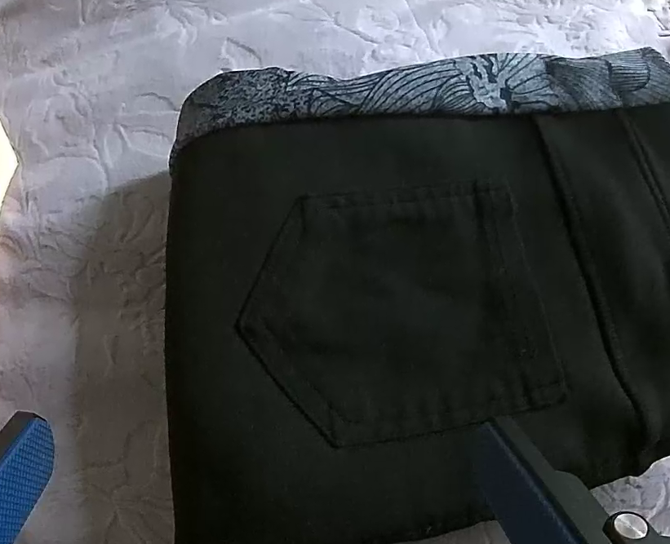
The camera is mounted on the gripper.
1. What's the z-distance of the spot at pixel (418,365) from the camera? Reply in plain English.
Measured from the camera, the spot at pixel (418,365) is 176 mm away.
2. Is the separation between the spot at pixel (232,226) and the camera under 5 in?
No.
